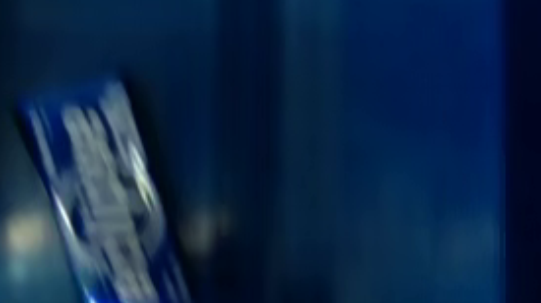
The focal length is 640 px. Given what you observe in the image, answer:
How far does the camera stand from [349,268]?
23.7cm

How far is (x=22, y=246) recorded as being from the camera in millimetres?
213

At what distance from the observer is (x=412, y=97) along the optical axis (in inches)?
9.70

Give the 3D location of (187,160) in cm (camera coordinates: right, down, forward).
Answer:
(-3.0, 0.3, 22.9)

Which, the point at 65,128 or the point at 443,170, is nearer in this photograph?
the point at 65,128

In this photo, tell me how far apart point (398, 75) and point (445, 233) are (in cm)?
6.0

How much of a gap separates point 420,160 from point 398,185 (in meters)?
0.012

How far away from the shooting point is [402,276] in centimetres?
24.1

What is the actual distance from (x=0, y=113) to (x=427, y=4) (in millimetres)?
161

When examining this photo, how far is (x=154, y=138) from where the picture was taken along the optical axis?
0.743 feet

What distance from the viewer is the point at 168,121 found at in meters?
0.228

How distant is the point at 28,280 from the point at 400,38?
0.524 ft

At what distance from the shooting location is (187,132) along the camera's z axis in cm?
22.9

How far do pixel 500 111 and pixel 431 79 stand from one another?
28 mm

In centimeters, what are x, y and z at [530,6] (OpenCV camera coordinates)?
(9.0, -5.1, 24.5)

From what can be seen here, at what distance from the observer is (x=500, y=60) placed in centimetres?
25.5

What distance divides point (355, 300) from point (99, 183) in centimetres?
10.0

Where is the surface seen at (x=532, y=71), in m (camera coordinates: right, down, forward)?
(0.090, -0.028, 0.244)

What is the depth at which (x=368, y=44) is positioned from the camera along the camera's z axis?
24.4cm
